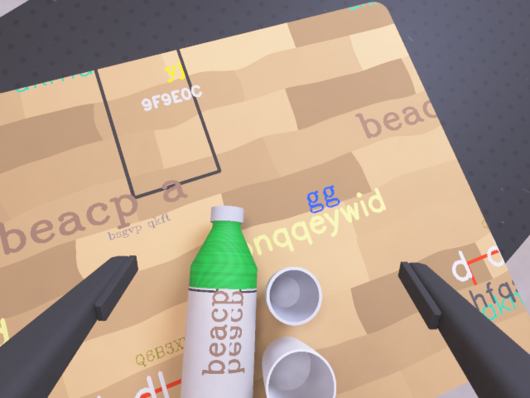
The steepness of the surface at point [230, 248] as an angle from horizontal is 29 deg.
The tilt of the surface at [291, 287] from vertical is 90 deg.
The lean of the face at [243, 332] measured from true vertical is 52 deg.
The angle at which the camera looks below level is 77 deg.
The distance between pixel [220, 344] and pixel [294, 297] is 9 centimetres.
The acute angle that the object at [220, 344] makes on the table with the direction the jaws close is 89 deg.
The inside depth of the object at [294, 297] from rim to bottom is 5 centimetres.
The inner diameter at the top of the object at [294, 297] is 4 centimetres.
